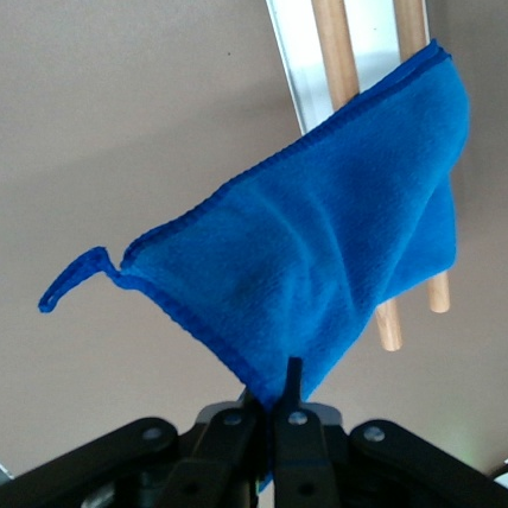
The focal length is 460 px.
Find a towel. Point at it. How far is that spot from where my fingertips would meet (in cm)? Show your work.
Where the fingertips would meet: at (276, 402), depth ≈ 16.4 cm
Towel: at (275, 271), depth ≈ 14.6 cm
Ahead = object depth - fingertip depth = 14.6 - 16.4 = -1.8 cm
Right of the fingertips ≈ 0.1 cm
Down from the fingertips ≈ -4.9 cm
Straight-line distance = sqrt(ahead^2 + right^2 + down^2) = sqrt((-1.8)^2 + 0.1^2 + (-4.9)^2) = 5.2 cm
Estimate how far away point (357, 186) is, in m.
0.189
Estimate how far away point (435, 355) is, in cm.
49.4
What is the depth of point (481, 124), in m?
0.369
